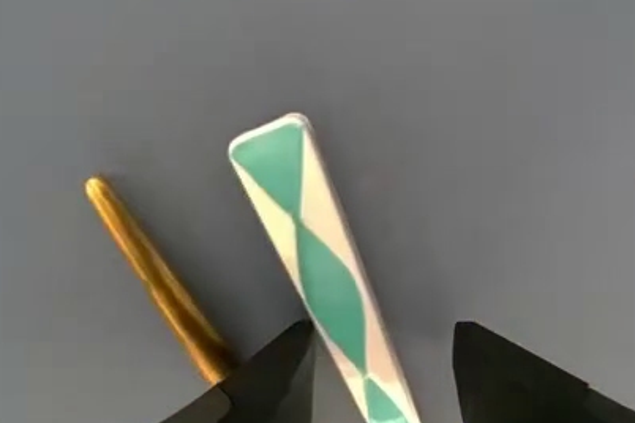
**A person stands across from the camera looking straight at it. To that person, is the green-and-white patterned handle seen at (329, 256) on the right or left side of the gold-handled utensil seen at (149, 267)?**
left

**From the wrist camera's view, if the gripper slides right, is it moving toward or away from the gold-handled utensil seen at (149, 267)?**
away from

